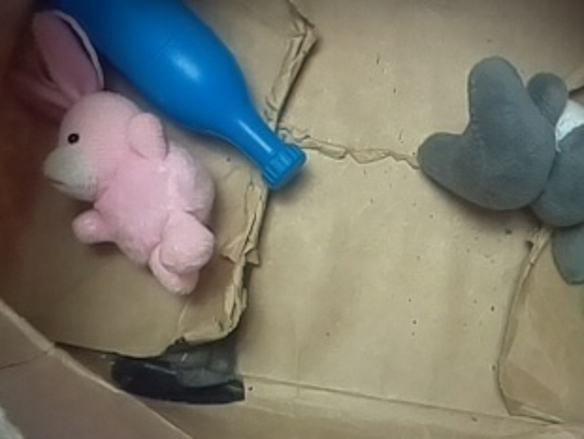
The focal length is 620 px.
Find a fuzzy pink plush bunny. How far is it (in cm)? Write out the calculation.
Pixel: (130, 174)
Edge pixels: (68, 192), (155, 115)
Apparent size = sqrt((155 - 68)^2 + (192 - 115)^2) = 116 px
Real size: about 4.2 cm
Distance = focal length * real size / apparent size = 620 * 4.2 / 116 = 22.4 cm
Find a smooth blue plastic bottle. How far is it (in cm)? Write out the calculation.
Pixel: (159, 42)
Edge pixels: (140, 91), (207, 24)
Apparent size = sqrt((207 - 140)^2 + (91 - 24)^2) = 95 px
Real size: about 3.5 cm
Distance = focal length * real size / apparent size = 620 * 3.5 / 95 = 22.8 cm
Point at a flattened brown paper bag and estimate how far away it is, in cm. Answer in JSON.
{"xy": [356, 438], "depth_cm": 23.1}
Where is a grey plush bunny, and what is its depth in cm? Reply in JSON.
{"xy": [535, 164], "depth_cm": 19.6}
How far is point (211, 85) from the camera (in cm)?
22.1
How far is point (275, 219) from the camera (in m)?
0.247
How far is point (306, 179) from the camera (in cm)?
24.8
